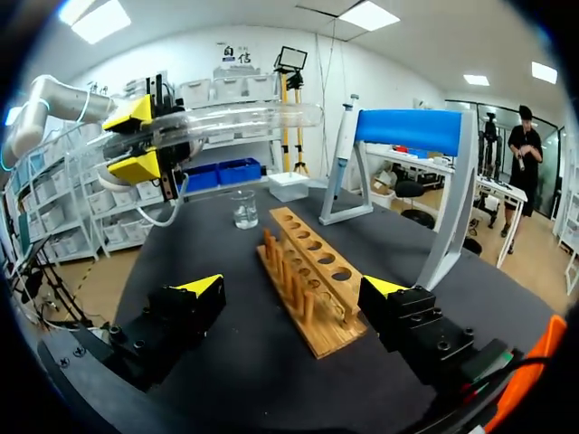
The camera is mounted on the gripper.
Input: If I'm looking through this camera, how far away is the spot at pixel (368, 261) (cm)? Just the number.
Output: 32.1
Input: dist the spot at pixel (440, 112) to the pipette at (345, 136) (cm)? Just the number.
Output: 19.9
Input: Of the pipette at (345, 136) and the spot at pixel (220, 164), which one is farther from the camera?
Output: spot at pixel (220, 164)
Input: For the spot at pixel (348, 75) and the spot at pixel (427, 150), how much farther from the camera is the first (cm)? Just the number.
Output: 216.3
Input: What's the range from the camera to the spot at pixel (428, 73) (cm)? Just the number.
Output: 268.5
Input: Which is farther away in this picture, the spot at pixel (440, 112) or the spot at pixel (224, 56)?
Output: spot at pixel (224, 56)
